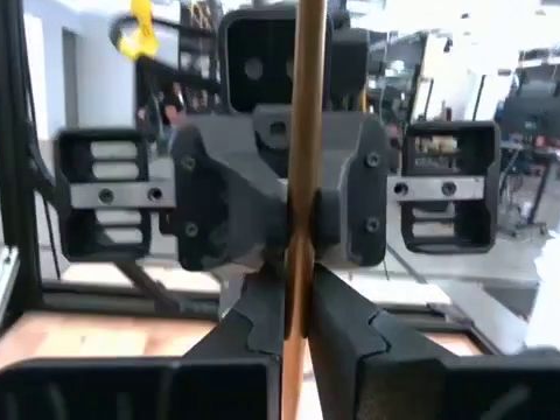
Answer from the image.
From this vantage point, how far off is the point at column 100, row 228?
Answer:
around 169 mm
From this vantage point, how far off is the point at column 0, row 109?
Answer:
around 465 mm
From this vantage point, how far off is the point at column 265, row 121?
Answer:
around 167 mm
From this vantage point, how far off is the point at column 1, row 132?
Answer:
around 471 mm
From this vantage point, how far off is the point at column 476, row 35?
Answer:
around 4628 mm
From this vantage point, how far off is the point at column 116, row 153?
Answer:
around 163 mm
